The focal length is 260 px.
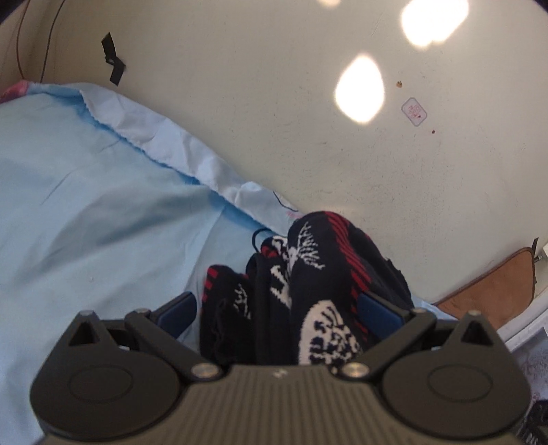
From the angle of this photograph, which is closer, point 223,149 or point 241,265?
point 241,265

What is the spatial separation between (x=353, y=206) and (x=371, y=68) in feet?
0.617

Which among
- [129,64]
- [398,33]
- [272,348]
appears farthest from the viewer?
[129,64]

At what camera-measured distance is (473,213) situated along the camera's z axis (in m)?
0.332

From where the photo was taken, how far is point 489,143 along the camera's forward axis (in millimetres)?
260

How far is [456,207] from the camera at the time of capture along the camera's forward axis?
1.080ft

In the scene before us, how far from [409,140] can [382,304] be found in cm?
25.4

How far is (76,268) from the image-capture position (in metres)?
0.116

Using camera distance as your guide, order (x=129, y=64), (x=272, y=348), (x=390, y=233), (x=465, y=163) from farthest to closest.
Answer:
(x=390, y=233), (x=465, y=163), (x=129, y=64), (x=272, y=348)

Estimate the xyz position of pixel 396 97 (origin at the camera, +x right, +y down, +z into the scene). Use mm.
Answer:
(140, -166, 249)

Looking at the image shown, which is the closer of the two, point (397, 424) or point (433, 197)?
point (397, 424)

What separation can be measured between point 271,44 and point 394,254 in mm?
357

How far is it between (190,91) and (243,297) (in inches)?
10.02

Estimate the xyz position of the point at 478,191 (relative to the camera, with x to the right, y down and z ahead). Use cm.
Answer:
(31.4, -7.1, 30.7)

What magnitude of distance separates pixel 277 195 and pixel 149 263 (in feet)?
0.676

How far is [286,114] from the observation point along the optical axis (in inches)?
10.86

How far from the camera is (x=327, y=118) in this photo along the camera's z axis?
0.905 ft

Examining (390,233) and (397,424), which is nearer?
(397,424)

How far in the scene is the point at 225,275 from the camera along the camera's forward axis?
0.501 feet

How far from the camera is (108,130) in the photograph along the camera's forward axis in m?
0.208

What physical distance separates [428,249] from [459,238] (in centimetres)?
6.4

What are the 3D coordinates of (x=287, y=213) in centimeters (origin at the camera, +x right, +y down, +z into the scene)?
(1.0, -3.0, 32.8)

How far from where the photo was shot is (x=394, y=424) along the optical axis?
39mm
